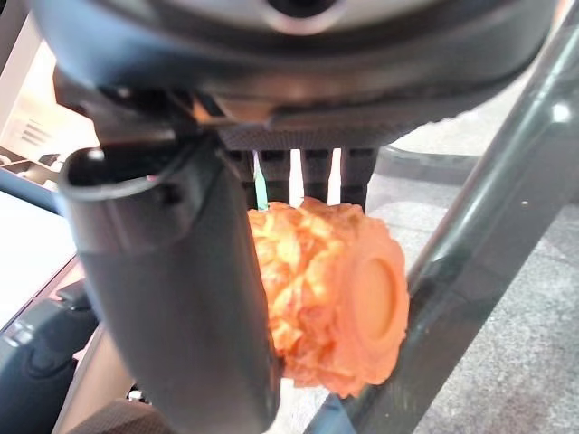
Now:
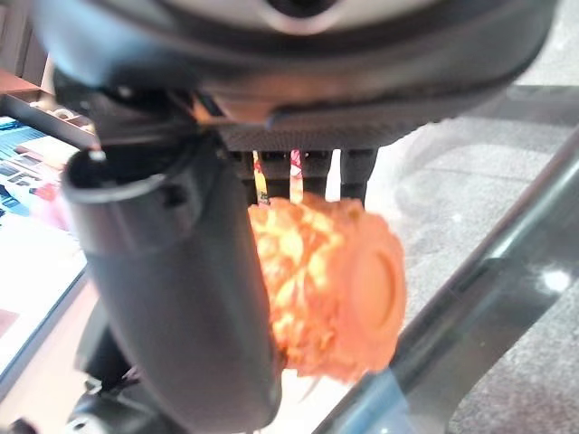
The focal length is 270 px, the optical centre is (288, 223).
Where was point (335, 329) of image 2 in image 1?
moved
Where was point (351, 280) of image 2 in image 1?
moved
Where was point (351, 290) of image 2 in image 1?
moved
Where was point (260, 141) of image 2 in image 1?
on the gripper
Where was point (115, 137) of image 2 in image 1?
on the gripper
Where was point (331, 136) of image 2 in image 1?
on the gripper
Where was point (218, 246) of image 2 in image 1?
on the gripper
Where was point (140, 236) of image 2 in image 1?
on the gripper
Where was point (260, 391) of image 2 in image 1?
on the gripper
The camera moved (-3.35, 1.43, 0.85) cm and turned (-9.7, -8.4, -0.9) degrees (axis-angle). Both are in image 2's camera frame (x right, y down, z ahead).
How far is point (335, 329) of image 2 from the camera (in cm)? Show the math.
Same point in image 1: it moved, so can't triangulate
Depth by eye ≈ 8.3 cm
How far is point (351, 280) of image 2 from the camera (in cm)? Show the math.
Same point in image 1: it moved, so can't triangulate
Depth by eye ≈ 8.7 cm
